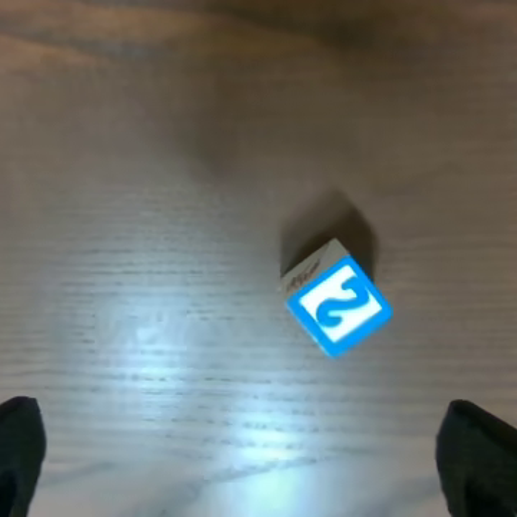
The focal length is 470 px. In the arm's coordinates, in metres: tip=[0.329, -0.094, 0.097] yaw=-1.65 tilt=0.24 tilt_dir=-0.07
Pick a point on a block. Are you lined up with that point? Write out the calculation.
Block: at (339, 308)
Spot straight below the gripper: (235, 283)
Gap right in the image ≈ 0.038 m
Gap up in the image ≈ 0.000 m
Image right, in the arm's axes = (cos(yaw), sin(yaw)) = (cos(-1.65), sin(-1.65)) = (-0.079, -0.997)
Image up, in the arm's axes = (-sin(yaw), cos(yaw)) = (0.997, -0.079)
Move = gap right × image right + gap up × image up = 0.038 × (-0.079, -0.997) + 0.000 × (0.997, -0.079) = (-0.003, -0.038) m
Goal = tip + move = (0.329, -0.094) + (-0.003, -0.038) = (0.326, -0.132) m
Distance to move = √((-0.003)² + (-0.038)²) = 0.038 m
Lined up (within 0.02 m)? 0.038 ≥ 0.02, so no
